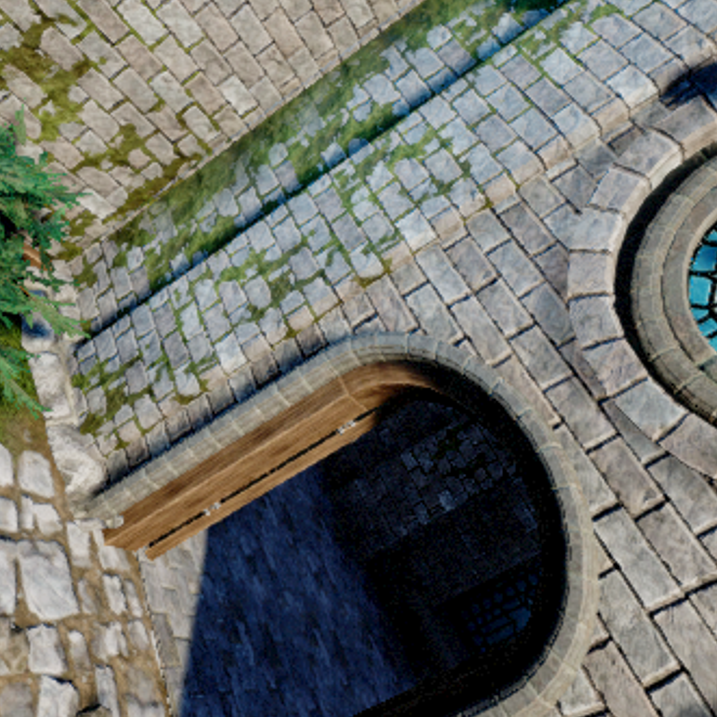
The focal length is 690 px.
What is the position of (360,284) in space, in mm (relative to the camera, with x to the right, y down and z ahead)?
(-11, -492, 4528)

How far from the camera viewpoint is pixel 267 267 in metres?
4.83

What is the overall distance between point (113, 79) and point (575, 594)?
444 centimetres

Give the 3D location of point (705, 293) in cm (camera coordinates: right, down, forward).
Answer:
(186, -37, 407)

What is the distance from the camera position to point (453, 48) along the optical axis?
203 inches

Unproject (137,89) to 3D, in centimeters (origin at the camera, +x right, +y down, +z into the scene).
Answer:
(-169, -205, 498)

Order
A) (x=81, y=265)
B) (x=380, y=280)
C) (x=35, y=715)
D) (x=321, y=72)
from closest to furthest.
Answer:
(x=35, y=715), (x=380, y=280), (x=321, y=72), (x=81, y=265)

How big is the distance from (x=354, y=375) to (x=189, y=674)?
7.90 feet

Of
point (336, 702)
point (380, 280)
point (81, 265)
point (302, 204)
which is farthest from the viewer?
point (336, 702)

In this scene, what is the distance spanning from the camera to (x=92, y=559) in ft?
14.9

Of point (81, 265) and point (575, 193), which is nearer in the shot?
point (575, 193)

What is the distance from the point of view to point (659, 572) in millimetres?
3456

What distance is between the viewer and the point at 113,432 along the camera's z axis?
15.9ft

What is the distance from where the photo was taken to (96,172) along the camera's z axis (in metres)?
5.39

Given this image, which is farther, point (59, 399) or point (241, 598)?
point (241, 598)

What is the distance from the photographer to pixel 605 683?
11.1 ft

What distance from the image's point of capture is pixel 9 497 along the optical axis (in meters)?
4.15

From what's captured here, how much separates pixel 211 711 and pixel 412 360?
2835mm

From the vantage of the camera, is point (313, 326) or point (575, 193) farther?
point (313, 326)

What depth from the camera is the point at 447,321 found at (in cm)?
430

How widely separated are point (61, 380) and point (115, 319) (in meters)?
0.69

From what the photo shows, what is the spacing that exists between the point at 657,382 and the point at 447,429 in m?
5.86

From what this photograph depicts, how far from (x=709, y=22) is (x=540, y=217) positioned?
144 centimetres
